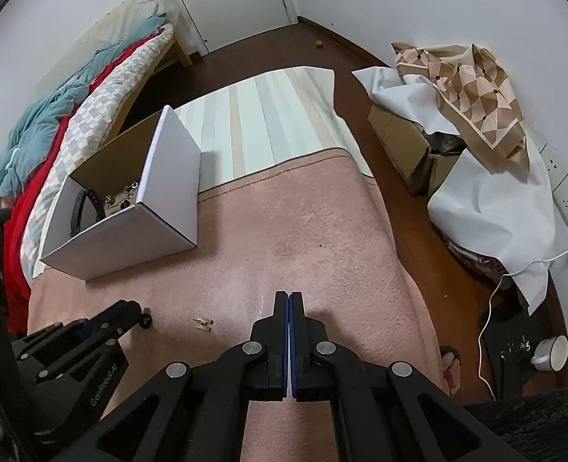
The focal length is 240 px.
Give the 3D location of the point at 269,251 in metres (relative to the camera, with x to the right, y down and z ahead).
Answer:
(-0.010, 0.015, 0.173)

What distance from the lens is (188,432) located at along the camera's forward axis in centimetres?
4.8

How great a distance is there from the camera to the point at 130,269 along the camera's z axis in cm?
20.2

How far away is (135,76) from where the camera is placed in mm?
755

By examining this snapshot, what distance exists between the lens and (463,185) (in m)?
0.442

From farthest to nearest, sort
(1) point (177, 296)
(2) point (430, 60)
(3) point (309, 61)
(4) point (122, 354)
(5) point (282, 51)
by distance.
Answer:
(5) point (282, 51)
(3) point (309, 61)
(2) point (430, 60)
(1) point (177, 296)
(4) point (122, 354)

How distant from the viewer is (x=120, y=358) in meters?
0.102

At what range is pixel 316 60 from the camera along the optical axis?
113.8cm

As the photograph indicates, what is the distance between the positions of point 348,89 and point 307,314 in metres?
1.089

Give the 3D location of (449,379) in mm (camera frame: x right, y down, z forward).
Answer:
(371, 331, 374)

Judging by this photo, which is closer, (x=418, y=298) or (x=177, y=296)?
(x=418, y=298)

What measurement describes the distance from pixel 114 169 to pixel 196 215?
0.141 metres

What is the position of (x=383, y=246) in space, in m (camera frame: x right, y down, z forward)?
(0.067, 0.010, 0.155)

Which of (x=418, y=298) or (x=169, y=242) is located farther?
(x=169, y=242)

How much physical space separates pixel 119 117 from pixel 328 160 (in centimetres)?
81.6

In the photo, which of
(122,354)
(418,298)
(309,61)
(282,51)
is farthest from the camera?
(282,51)

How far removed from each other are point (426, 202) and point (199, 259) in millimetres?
646

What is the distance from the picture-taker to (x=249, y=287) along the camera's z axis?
16.5 cm

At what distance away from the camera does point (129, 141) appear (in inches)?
8.17

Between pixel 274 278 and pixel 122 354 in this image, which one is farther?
pixel 274 278

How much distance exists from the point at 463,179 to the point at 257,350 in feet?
1.900

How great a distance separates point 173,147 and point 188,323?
14.4 cm

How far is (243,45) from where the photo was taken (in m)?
1.578
